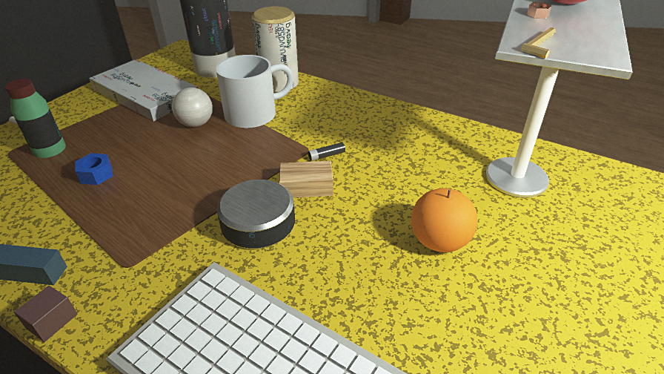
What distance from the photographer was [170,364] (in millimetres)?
395

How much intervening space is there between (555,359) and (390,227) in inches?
8.21

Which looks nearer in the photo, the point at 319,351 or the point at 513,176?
the point at 319,351

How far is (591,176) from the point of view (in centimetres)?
60.5

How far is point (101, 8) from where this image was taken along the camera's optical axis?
3.265 feet

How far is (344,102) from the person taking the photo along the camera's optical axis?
75.6 centimetres

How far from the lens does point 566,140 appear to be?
87.91 inches

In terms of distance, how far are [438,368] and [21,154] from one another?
0.607m

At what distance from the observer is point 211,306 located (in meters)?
0.436

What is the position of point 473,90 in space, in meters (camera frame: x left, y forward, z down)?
(-0.786, 2.617, -0.538)

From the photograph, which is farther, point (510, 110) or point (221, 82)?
point (510, 110)

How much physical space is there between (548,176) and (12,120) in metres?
0.764

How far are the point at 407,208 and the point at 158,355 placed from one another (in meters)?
0.311

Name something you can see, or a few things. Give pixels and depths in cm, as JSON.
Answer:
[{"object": "nut", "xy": [93, 168], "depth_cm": 58.9}, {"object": "mug", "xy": [250, 92], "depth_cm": 66.0}, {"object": "block", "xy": [307, 178], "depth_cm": 56.4}, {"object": "ball", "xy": [192, 107], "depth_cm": 65.9}]

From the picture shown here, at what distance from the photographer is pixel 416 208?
1.610ft

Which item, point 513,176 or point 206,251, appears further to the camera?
point 513,176

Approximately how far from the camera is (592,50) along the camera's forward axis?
422 mm

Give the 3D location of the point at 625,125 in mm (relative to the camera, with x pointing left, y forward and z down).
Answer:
(-1454, 2327, -303)
